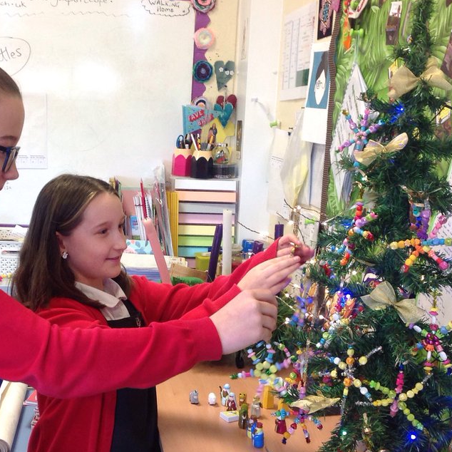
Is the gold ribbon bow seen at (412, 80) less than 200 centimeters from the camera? yep
